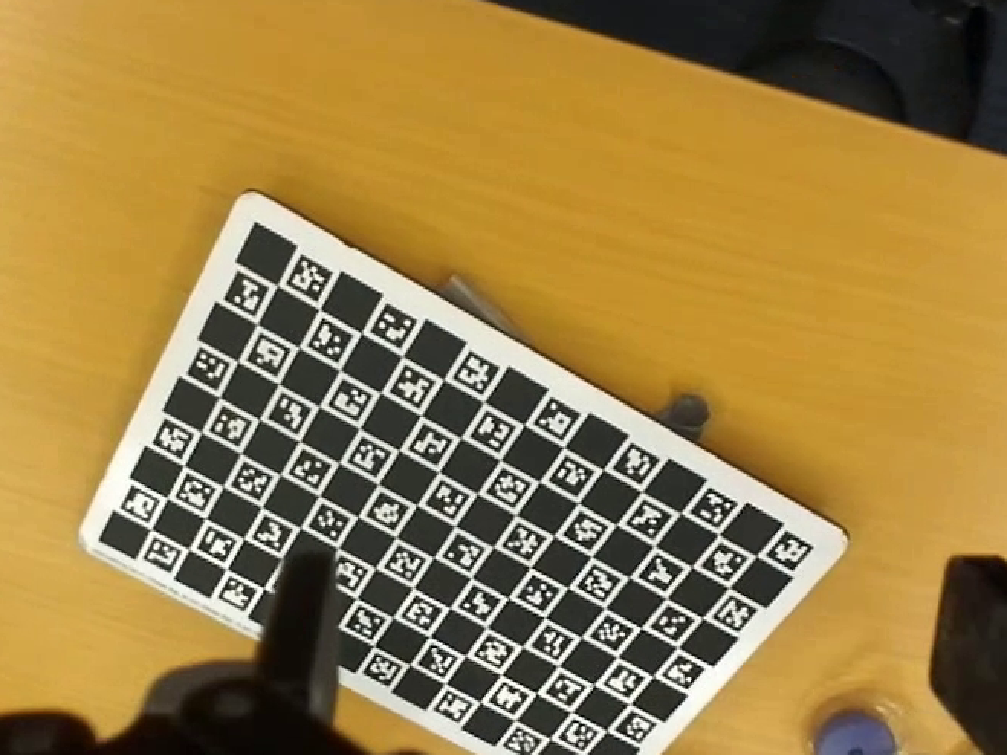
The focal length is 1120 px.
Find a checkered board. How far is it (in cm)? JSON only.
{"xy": [578, 567], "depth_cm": 51.5}
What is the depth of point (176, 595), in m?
0.550
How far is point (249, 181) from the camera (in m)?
0.473
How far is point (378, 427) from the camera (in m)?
0.495
